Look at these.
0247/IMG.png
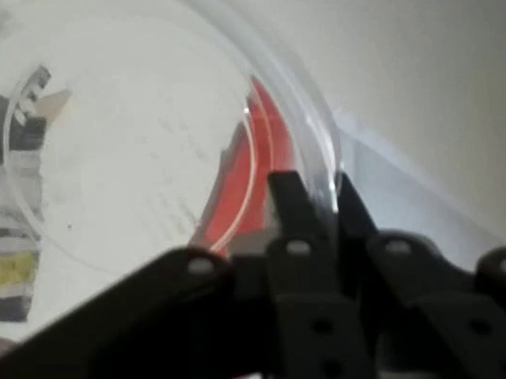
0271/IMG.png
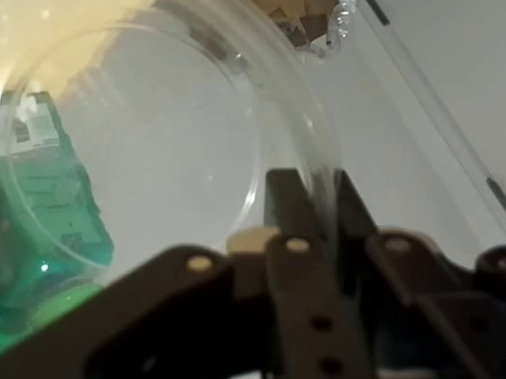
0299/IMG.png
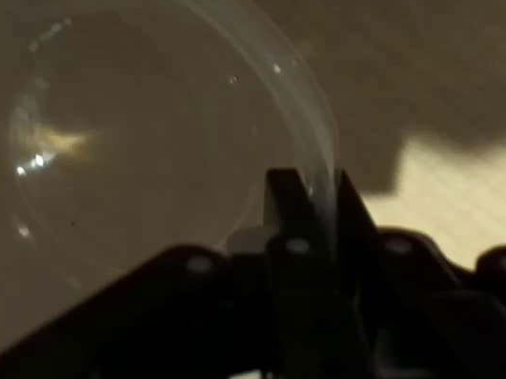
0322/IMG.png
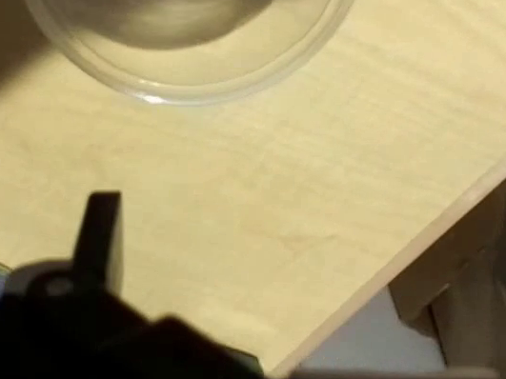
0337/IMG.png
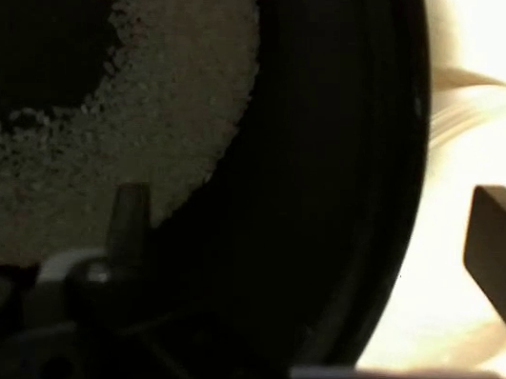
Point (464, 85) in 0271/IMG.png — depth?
2.13 m.
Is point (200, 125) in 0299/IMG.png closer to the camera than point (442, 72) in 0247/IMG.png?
Yes.
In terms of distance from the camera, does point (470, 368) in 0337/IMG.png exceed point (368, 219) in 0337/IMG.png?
Yes.
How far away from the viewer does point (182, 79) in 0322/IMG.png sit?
0.39 m.
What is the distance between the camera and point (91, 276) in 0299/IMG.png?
0.24 m.
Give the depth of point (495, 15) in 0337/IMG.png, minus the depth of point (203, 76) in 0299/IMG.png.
0.07 m.
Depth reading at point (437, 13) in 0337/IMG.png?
0.28 m.
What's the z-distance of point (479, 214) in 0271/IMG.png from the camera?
2.12 m.
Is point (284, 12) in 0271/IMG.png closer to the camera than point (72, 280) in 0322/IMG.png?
No.
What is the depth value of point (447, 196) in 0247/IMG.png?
1.83 m.
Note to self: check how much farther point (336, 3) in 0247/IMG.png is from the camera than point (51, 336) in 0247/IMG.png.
1.70 m.
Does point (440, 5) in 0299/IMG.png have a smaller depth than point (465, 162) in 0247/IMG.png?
Yes.
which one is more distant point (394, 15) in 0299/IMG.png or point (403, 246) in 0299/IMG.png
Point (394, 15) in 0299/IMG.png.
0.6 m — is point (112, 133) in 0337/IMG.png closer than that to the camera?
Yes.
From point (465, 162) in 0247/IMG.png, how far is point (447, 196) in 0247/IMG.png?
0.14 m.
